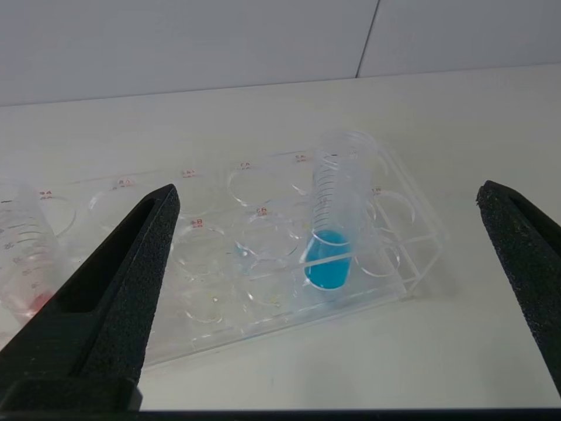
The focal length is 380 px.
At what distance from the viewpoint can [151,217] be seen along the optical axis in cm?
9.8

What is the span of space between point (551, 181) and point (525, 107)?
0.128 meters

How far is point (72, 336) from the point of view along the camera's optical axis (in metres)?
0.068

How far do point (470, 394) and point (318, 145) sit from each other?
24.2cm

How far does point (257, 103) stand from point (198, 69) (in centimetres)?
6.7

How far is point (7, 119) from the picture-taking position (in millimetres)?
349

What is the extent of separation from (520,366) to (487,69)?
406 mm

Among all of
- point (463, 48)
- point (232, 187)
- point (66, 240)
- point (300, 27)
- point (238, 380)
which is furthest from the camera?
point (463, 48)

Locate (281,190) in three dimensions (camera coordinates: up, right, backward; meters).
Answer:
(0.018, 0.002, -0.330)

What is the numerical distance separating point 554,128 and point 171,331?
0.479 metres

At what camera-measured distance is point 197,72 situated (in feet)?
1.254

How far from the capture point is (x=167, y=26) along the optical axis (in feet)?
1.102

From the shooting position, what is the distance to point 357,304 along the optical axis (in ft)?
0.895

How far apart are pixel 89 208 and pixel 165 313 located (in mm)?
112

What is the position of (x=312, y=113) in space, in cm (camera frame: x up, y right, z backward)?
(10.3, 3.4, -39.9)

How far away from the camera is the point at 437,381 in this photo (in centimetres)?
24.5

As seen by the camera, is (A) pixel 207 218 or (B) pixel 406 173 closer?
(A) pixel 207 218

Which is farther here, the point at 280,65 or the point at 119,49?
the point at 280,65

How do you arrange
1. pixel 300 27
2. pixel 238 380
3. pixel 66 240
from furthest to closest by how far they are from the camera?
1. pixel 300 27
2. pixel 66 240
3. pixel 238 380

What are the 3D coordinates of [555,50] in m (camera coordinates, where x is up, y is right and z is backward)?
(0.227, 0.391, -0.508)

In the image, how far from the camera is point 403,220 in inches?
12.80

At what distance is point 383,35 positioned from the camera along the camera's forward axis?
0.407 metres
